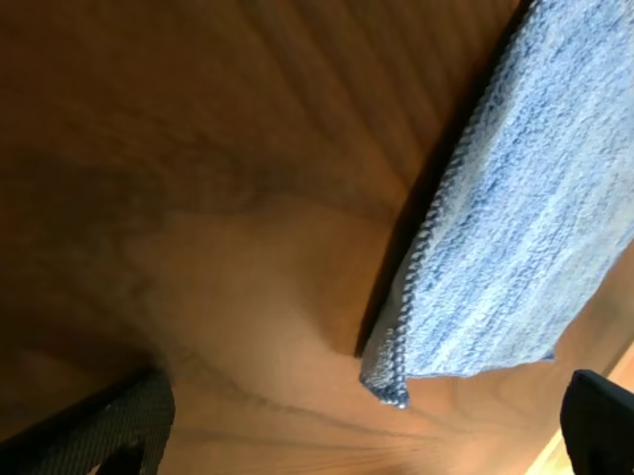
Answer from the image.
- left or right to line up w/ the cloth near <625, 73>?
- That's right.
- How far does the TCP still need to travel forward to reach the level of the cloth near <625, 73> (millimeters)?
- Approx. 126 mm.
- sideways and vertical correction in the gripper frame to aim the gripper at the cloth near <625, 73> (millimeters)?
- It's 114 mm to the right and 56 mm up.
